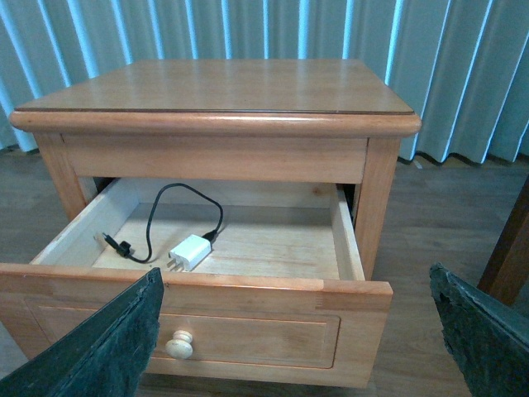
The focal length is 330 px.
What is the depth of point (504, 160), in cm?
146.4
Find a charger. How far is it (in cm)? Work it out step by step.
Location: (191, 252)
Edge pixels: (177, 264), (203, 238)
Size in the image = sqrt((203 - 177)**2 + (264 - 238)**2) = 37 px
Actual size ~ 5.0 cm
Depth = focal length * actual size / size in the image = 330 * 5.0 / 37 = 44.6 cm
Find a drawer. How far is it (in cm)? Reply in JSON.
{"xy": [351, 249], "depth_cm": 36.5}
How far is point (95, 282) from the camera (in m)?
0.287
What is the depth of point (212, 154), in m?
0.402
